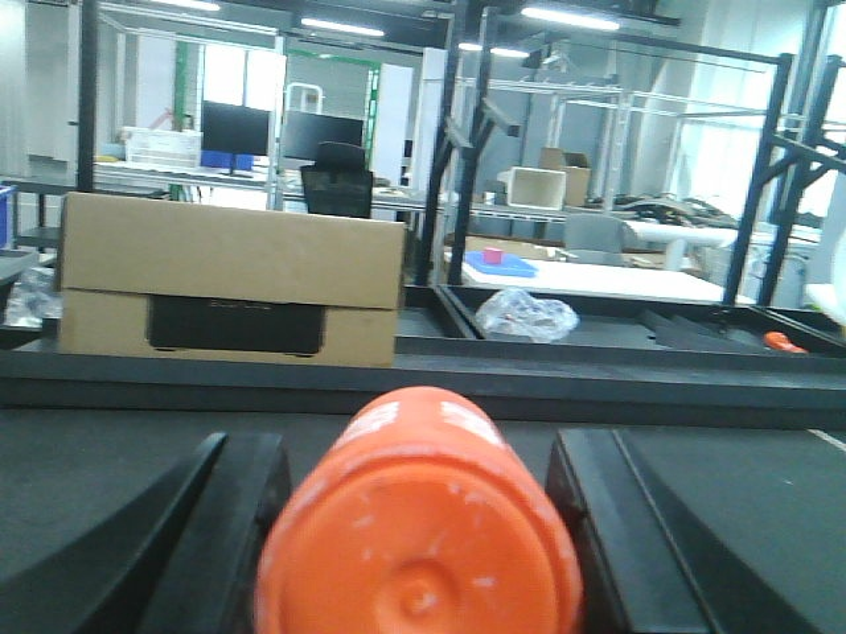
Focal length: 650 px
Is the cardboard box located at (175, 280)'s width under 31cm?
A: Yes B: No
A

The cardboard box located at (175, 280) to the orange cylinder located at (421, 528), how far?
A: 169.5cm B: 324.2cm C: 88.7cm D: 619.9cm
C

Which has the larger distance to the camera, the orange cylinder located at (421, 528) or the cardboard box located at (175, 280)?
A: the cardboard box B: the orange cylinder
A

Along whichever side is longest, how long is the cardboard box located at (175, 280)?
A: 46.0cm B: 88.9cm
A

